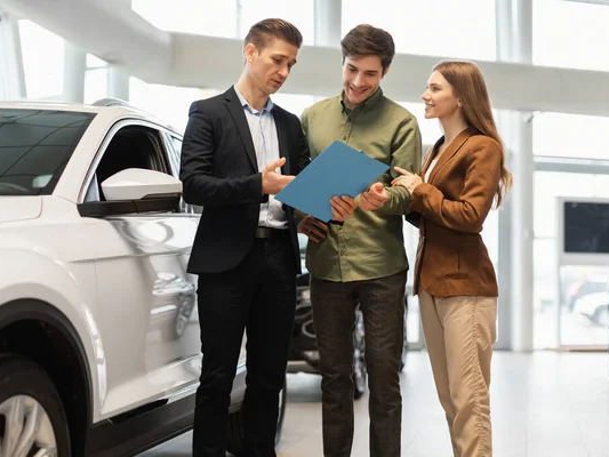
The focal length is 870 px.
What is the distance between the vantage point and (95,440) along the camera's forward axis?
97.4 inches

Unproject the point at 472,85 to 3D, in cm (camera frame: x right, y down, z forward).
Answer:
(58, -49, 300)

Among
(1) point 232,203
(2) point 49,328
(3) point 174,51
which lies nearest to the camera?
(2) point 49,328

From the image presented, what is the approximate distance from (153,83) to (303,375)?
3.24 metres

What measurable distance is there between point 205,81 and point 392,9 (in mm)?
3829

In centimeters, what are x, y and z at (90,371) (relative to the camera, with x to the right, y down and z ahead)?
(-60, 40, 244)

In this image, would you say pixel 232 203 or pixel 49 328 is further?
pixel 232 203

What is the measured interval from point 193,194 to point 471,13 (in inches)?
385

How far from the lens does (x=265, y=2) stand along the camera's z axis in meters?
10.9

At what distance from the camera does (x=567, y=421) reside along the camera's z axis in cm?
552

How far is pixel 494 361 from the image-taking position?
32.2 feet

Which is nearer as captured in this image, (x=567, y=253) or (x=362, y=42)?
(x=362, y=42)

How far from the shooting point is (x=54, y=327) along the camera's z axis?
227cm

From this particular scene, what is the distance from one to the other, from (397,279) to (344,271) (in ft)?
0.63

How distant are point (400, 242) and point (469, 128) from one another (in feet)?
1.55

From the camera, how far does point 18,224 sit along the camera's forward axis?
222 centimetres

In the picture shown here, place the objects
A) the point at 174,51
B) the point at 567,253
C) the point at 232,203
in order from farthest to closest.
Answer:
1. the point at 567,253
2. the point at 174,51
3. the point at 232,203

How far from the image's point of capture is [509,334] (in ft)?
38.2

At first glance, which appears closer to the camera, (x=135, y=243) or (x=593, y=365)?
(x=135, y=243)

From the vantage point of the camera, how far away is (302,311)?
6.12 meters

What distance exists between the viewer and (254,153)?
9.60 ft

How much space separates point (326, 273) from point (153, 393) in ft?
2.44

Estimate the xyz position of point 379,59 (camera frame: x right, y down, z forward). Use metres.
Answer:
(0.26, -0.59, 3.06)
